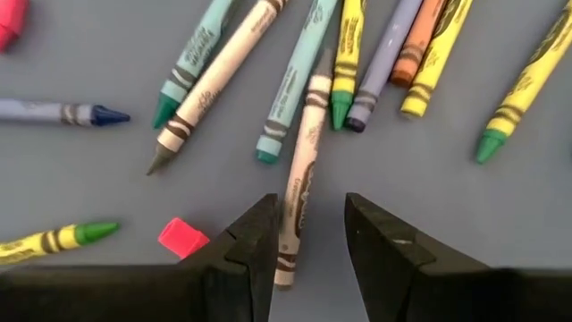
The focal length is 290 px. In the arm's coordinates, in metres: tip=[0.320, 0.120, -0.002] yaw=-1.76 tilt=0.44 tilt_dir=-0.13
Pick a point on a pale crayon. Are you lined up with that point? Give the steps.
Pale crayon: at (300, 193)
Where the gripper would land: (313, 207)
Error right in the picture ≈ -0.005 m
Error up in the picture ≈ 0.006 m
Picture right, in the arm's axes = (cos(yaw), sin(yaw)) = (cos(-1.76), sin(-1.76)) = (-0.188, -0.982)
Picture up, in the arm's axes = (-sin(yaw), cos(yaw)) = (0.982, -0.188)
Move = error right · picture right + error up · picture up = -0.005 · (-0.188, -0.982) + 0.006 · (0.982, -0.188) = (0.007, 0.004) m
Target = tip + move = (0.320, 0.120) + (0.007, 0.004) = (0.327, 0.124) m
Distance to move = √(0.007² + 0.004²) = 0.008 m
Lined up (within 0.02 m)? 0.008 < 0.02, so yes
